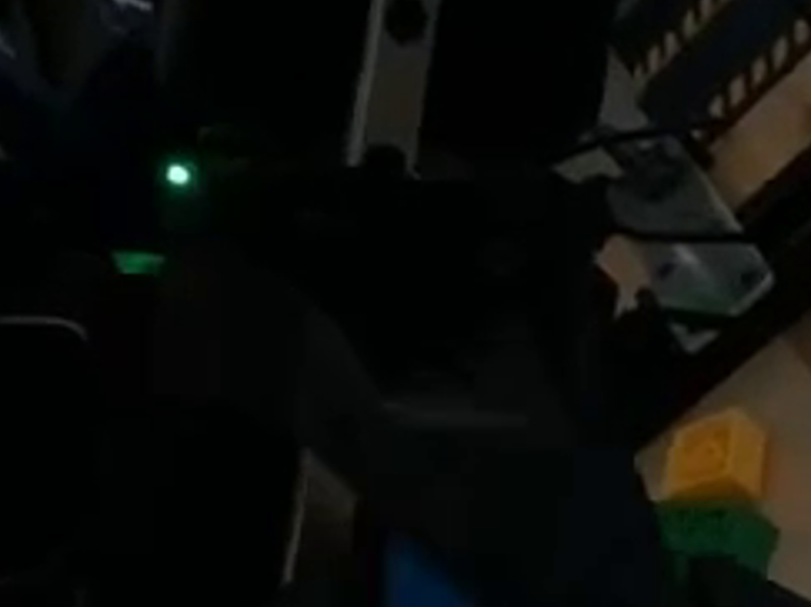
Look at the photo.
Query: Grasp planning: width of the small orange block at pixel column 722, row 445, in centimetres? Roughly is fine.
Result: Roughly 4 centimetres.
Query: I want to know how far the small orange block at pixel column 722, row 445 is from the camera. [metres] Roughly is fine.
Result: Roughly 0.43 metres.
